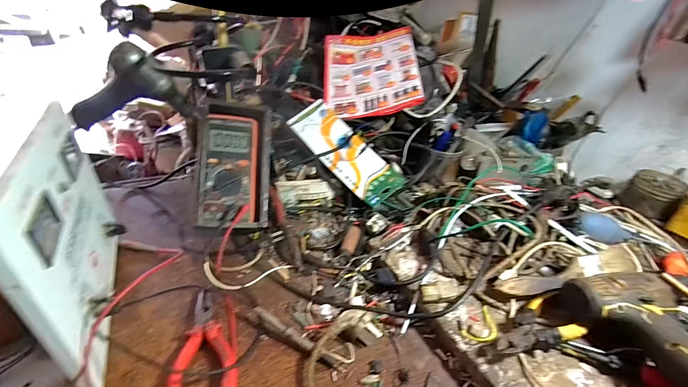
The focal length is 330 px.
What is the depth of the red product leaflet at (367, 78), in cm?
75.8
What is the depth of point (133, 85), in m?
0.488
